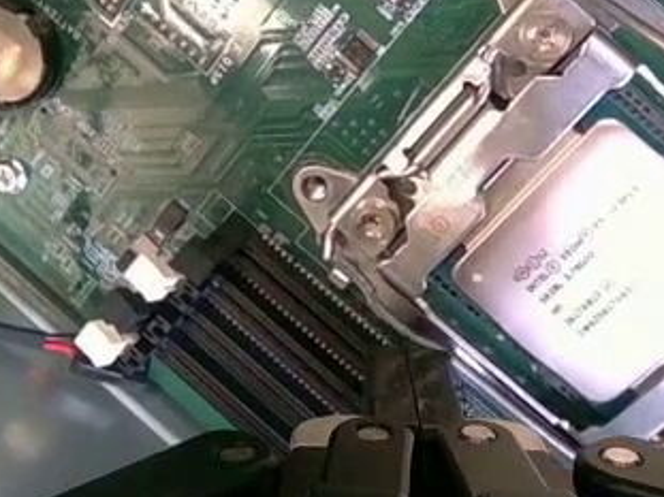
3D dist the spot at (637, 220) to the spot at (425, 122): 4 cm.
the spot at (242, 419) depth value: 19 cm.
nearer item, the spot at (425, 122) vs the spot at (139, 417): The spot at (425, 122).
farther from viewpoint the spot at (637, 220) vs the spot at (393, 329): The spot at (393, 329).
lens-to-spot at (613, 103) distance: 14 cm.
